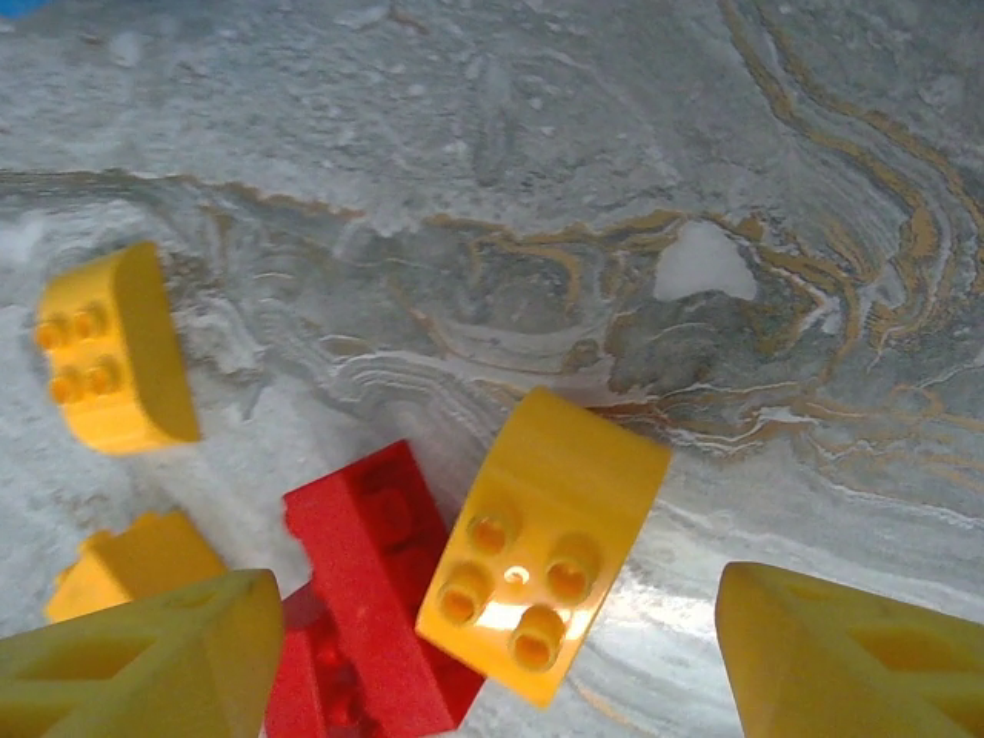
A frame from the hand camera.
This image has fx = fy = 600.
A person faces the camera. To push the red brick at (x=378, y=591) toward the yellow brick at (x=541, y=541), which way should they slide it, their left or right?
left

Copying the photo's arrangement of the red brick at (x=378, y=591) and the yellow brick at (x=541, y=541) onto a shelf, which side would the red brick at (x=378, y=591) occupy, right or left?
left

